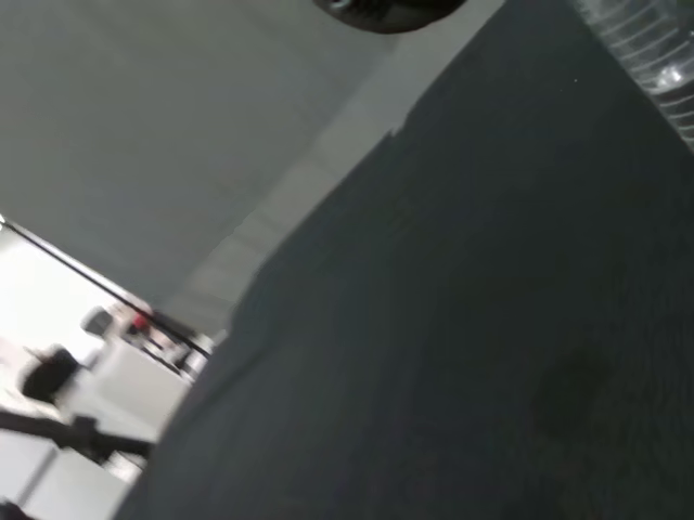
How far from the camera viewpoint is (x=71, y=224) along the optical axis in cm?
216.9

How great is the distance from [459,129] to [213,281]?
182.3cm

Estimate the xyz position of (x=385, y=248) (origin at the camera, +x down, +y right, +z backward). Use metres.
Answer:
(-0.009, 0.026, -0.492)

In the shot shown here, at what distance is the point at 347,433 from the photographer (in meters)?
0.332

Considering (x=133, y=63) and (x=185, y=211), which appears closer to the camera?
(x=133, y=63)

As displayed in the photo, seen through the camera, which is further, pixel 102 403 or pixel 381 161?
pixel 102 403

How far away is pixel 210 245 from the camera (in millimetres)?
2140

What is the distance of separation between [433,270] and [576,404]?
179mm

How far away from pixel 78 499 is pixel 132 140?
1208 mm

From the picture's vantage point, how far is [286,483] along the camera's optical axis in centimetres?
35.5

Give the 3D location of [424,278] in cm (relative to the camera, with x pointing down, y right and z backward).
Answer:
(1.0, 4.3, -38.3)

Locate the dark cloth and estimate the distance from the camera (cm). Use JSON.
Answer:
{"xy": [454, 325], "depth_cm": 31.2}

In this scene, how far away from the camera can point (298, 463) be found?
1.182 ft

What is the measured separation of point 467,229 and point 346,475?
0.506 feet

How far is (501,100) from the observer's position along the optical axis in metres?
0.489

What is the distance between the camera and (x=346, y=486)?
0.973 feet

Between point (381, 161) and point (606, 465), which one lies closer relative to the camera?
point (606, 465)

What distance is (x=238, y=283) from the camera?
2.250 metres
